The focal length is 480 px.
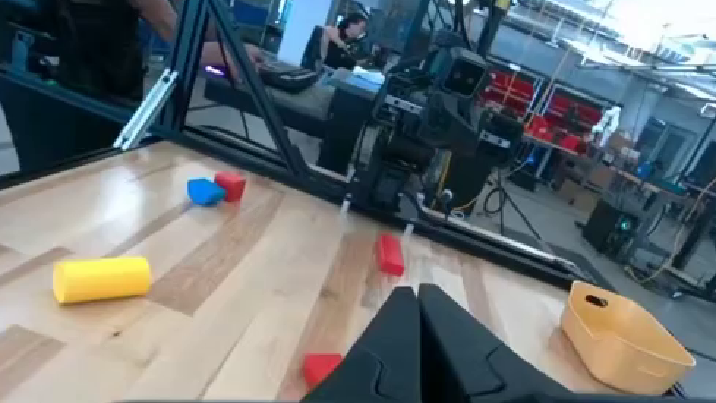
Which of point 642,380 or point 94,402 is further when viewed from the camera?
point 642,380

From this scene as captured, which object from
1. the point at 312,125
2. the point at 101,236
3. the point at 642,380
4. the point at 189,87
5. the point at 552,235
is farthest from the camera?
the point at 552,235

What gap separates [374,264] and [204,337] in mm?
271

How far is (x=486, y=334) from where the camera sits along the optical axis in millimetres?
78

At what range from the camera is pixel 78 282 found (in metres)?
0.34

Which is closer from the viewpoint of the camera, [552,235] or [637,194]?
[552,235]

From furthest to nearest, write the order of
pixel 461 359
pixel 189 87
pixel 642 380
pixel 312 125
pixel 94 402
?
pixel 312 125 > pixel 189 87 > pixel 642 380 > pixel 94 402 > pixel 461 359

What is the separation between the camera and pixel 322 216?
688 mm

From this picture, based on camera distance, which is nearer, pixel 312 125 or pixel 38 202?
pixel 38 202

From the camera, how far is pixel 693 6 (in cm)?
391.0

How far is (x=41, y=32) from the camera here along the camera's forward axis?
737mm

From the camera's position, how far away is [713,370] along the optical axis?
282.3cm

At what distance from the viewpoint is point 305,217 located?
2.155 feet

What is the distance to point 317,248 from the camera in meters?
0.58

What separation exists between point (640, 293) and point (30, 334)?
421.6cm

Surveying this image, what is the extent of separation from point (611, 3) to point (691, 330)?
270.7cm

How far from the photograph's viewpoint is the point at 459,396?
0.07 meters

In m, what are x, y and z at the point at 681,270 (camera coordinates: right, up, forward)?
(2.828, -0.601, 4.057)

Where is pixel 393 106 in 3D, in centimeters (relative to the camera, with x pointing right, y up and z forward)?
(4.2, 11.1, 56.7)

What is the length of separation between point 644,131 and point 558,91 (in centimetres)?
82.0

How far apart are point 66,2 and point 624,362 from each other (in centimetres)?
89.5

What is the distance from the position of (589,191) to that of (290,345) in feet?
14.63

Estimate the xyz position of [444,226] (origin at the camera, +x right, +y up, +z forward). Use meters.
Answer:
(0.145, -0.042, 0.795)
